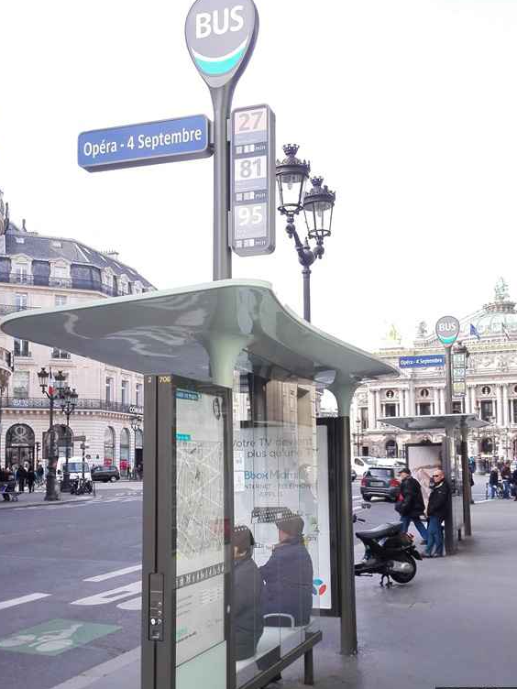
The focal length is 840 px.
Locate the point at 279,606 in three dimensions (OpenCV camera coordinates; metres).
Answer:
(0.16, 1.98, 6.38)

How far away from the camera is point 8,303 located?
6883cm

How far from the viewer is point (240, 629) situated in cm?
560

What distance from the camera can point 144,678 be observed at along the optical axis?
14.8 feet

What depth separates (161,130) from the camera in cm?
664

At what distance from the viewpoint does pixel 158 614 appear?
4.48 m

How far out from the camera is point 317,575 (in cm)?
753

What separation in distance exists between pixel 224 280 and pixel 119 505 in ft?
94.2

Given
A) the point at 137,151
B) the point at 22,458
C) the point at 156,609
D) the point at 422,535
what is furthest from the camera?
the point at 22,458

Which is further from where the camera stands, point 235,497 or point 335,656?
point 335,656

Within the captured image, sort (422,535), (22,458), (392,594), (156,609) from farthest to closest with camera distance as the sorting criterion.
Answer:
(22,458)
(422,535)
(392,594)
(156,609)

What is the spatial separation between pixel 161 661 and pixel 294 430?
9.00ft

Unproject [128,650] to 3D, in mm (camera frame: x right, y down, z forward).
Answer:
(-1282, 3030, 8331)

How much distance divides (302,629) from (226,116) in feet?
13.5

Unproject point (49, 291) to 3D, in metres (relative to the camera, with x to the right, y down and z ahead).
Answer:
(-17.37, -4.39, 70.11)

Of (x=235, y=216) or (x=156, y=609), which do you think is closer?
(x=156, y=609)

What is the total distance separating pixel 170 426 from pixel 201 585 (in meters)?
1.00

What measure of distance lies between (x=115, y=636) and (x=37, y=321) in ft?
16.8

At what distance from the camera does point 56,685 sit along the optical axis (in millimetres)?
7017

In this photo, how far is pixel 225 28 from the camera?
6852mm

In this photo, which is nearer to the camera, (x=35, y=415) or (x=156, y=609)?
(x=156, y=609)

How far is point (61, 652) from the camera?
8211mm

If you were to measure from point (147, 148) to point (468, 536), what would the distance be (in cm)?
1432
